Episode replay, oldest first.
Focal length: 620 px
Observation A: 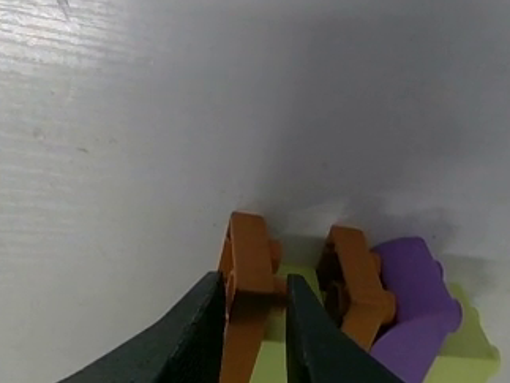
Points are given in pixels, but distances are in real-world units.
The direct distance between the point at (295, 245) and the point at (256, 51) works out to 0.059 metres.
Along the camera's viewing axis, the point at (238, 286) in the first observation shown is 0.146 metres out.
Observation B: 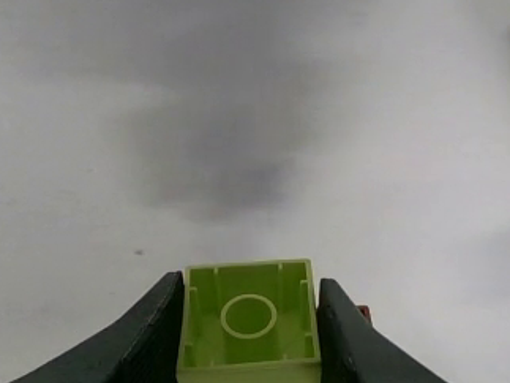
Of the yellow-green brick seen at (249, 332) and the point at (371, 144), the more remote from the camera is the point at (371, 144).
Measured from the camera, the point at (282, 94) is 0.208 metres away.
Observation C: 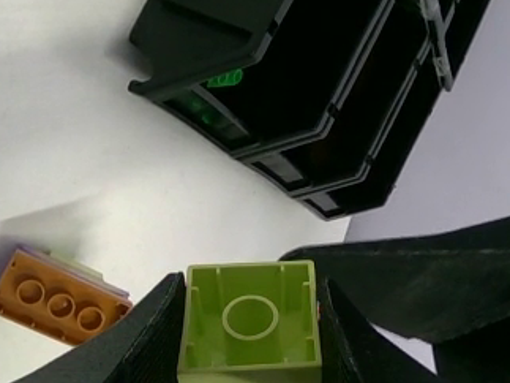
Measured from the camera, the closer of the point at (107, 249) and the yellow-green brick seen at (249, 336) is the yellow-green brick seen at (249, 336).
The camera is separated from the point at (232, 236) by 0.539 metres.
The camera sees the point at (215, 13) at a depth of 0.304 metres.
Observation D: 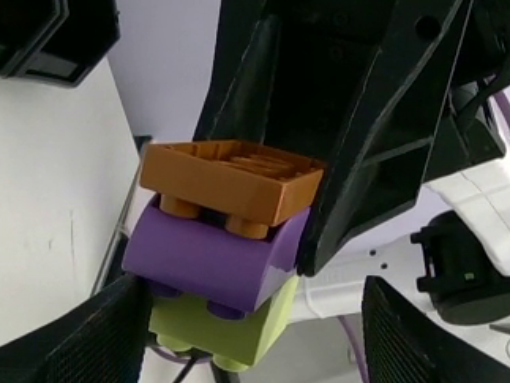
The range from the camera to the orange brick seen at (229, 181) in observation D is 0.126 metres.
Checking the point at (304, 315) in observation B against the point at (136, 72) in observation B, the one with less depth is the point at (304, 315) in observation B.
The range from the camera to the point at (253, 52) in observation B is 0.192 metres.
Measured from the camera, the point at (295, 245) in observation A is 0.178 metres away.
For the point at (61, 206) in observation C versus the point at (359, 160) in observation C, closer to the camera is the point at (61, 206) in observation C.
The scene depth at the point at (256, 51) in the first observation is 0.145 metres.
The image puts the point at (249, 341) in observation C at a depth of 0.127 metres.
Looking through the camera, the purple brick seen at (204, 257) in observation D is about 0.127 metres away.
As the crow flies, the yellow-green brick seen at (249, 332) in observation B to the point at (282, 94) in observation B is 0.092 metres.
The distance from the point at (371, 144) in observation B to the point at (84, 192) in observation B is 0.110 metres.
